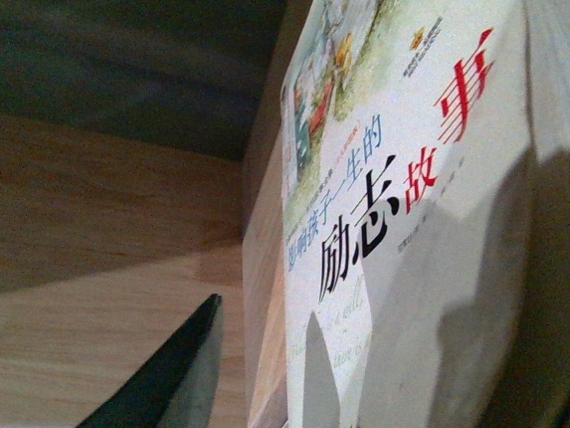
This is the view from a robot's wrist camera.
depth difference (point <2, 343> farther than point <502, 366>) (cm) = 17
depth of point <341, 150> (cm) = 14
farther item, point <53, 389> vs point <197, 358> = point <53, 389>
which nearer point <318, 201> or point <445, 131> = point <445, 131>
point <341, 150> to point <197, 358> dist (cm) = 9
